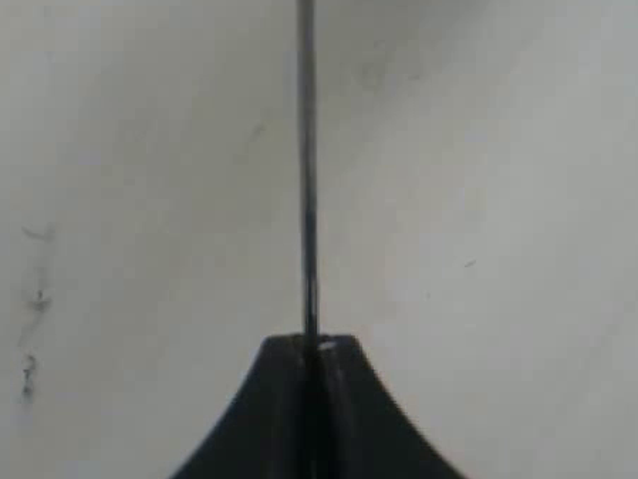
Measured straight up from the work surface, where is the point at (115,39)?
It's 0.000 meters up.
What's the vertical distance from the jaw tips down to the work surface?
The drop is 0.112 meters.
